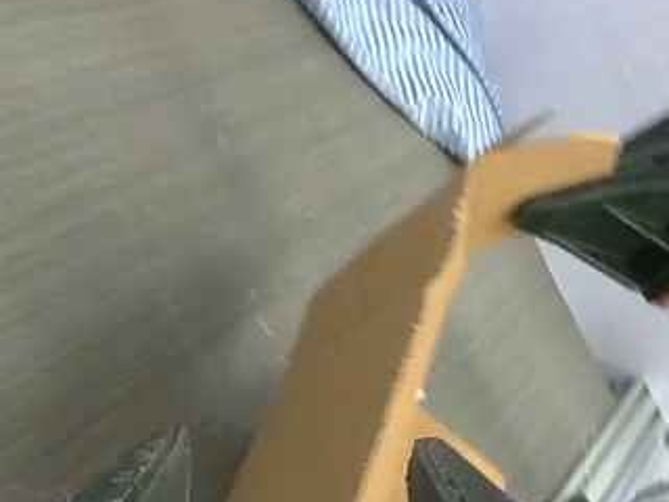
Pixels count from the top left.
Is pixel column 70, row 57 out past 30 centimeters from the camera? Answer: yep
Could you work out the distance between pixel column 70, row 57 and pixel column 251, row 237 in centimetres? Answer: Straight line: 16.6 centimeters.
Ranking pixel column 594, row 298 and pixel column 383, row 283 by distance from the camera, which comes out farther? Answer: Pixel column 594, row 298 is the more distant one.
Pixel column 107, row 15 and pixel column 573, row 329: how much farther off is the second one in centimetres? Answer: Pixel column 573, row 329 is farther by 28.4 centimeters.
